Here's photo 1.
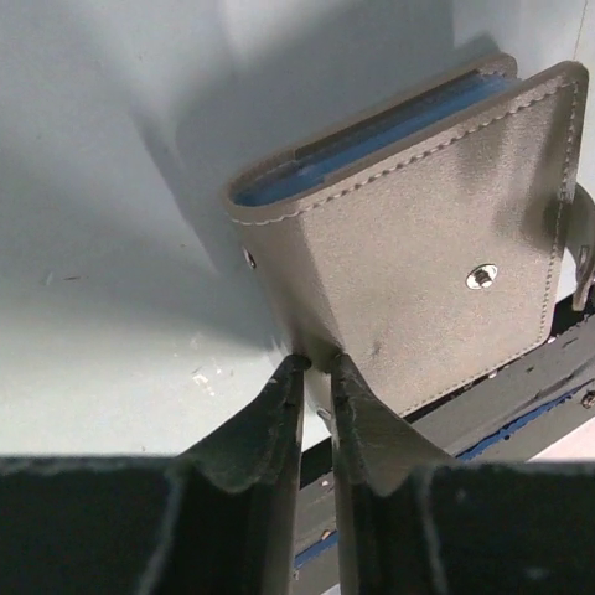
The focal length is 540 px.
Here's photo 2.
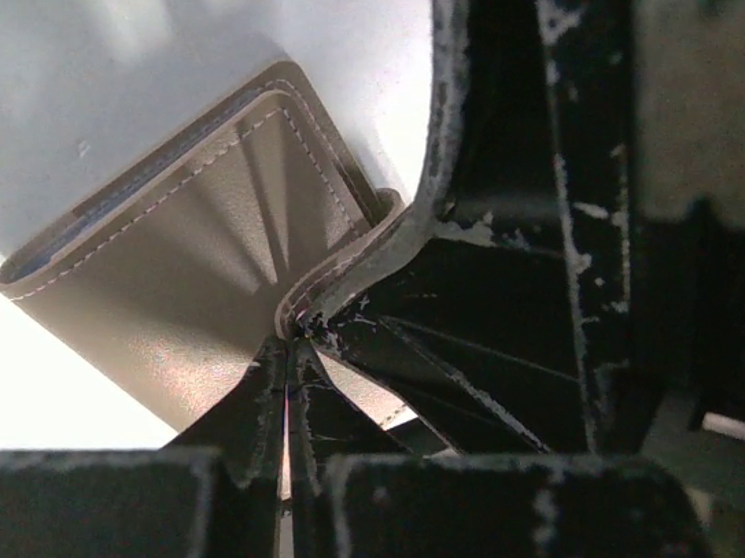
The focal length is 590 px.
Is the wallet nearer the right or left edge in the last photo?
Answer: left
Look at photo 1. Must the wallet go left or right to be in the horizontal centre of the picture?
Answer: left
